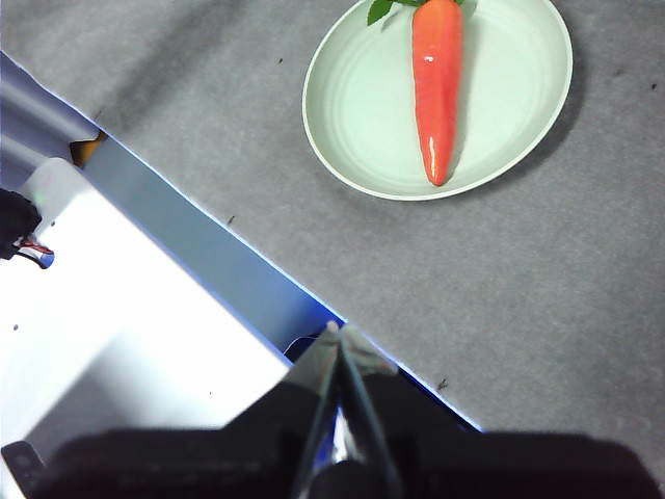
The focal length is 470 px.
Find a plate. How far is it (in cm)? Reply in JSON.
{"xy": [358, 101], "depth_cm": 39.4}
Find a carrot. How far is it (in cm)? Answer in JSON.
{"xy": [437, 25], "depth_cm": 34.5}
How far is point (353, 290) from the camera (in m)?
0.35
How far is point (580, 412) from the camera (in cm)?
27.8
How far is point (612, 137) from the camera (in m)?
0.32
